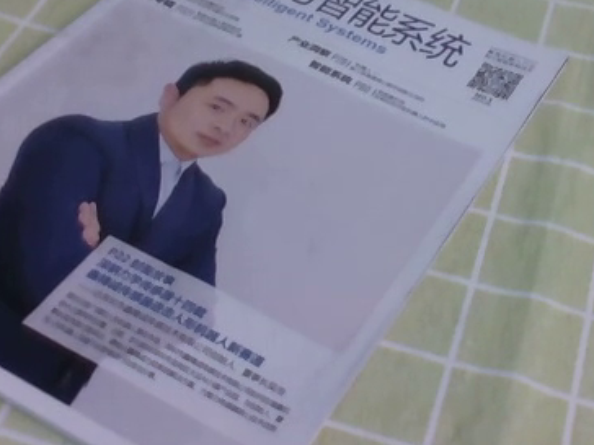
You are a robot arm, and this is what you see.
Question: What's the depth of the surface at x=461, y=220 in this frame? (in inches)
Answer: 16.3 inches

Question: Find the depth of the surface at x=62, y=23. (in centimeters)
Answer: 48.3 centimeters

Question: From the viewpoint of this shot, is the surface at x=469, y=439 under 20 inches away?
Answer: Yep

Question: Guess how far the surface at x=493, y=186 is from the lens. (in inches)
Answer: 16.8 inches

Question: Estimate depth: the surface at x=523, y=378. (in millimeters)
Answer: 364 millimeters

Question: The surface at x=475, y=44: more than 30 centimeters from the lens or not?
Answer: Yep

